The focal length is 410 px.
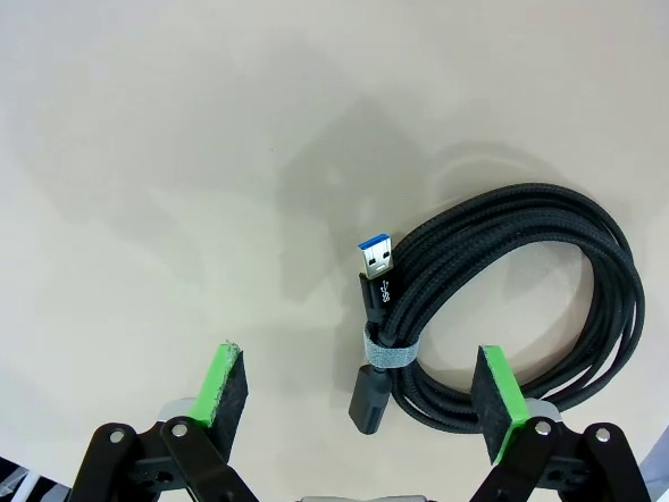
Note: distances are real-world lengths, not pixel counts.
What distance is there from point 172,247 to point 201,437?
9.7 centimetres

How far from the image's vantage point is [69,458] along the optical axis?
242 millimetres

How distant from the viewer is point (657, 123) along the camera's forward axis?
13.0 cm

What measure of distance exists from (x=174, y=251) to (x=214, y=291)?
24 mm

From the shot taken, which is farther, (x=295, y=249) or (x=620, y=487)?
(x=295, y=249)

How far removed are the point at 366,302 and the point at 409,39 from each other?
9.7 cm

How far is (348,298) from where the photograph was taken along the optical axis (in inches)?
6.68

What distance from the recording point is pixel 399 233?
15.7 centimetres

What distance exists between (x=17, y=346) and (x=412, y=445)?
0.247m

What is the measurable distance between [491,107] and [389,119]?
0.038 m

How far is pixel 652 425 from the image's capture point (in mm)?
204

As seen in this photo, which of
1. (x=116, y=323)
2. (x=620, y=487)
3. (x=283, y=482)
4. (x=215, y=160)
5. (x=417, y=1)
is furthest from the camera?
(x=283, y=482)

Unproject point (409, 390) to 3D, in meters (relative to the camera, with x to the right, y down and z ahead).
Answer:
(0.033, 0.061, 0.171)

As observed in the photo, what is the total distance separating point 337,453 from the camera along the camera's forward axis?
21.1 centimetres

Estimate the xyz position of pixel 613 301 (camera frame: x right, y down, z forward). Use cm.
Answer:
(12.1, 2.2, 14.8)

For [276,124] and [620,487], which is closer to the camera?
[620,487]

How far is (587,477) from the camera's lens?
78 millimetres

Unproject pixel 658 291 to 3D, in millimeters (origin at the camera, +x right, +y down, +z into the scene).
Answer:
(165, 20, 162)

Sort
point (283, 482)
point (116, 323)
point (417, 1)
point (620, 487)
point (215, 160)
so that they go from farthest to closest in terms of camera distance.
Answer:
1. point (283, 482)
2. point (116, 323)
3. point (215, 160)
4. point (417, 1)
5. point (620, 487)

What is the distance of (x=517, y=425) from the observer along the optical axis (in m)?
0.093

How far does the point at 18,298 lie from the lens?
0.596 ft

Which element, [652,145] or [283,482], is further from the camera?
[283,482]
